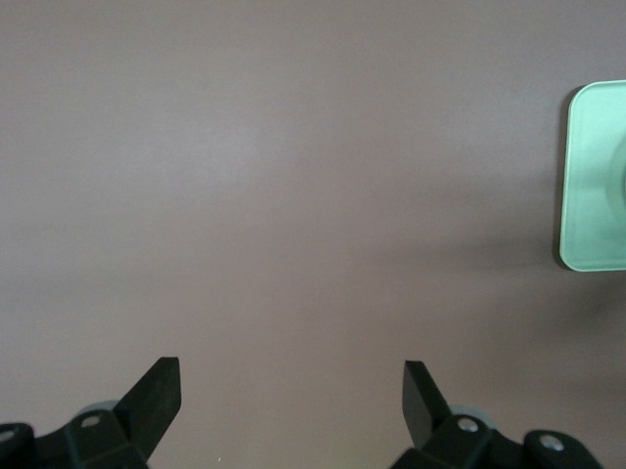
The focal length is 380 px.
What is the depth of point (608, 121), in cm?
52.6
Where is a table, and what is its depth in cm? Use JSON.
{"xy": [292, 381], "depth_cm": 62.0}
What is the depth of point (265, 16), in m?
0.525
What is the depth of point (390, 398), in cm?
61.5
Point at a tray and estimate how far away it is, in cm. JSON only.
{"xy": [597, 176], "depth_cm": 53.9}
